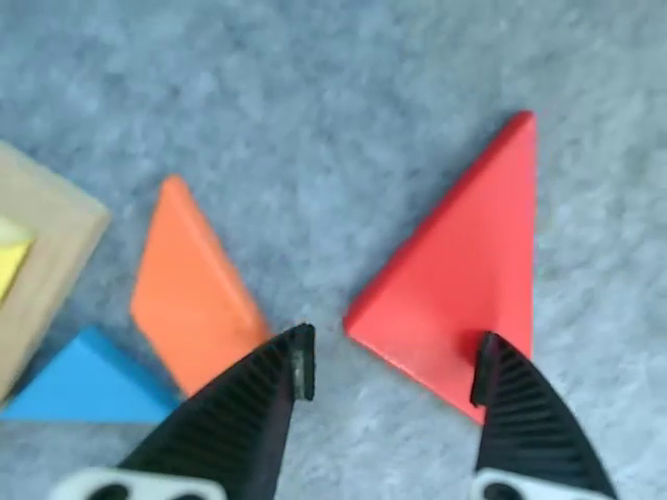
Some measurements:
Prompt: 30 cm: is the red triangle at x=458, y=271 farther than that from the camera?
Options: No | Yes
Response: No

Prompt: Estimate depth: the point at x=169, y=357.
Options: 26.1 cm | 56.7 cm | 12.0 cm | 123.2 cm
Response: 12.0 cm

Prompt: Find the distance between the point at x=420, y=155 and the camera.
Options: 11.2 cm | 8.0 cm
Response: 11.2 cm

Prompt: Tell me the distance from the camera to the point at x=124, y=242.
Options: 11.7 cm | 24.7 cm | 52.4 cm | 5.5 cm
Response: 11.7 cm

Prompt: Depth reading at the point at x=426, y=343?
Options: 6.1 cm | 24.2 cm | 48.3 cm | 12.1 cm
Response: 12.1 cm

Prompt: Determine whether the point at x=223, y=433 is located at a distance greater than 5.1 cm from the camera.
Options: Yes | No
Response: Yes

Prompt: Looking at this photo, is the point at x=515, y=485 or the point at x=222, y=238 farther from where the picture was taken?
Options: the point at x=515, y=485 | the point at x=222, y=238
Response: the point at x=222, y=238

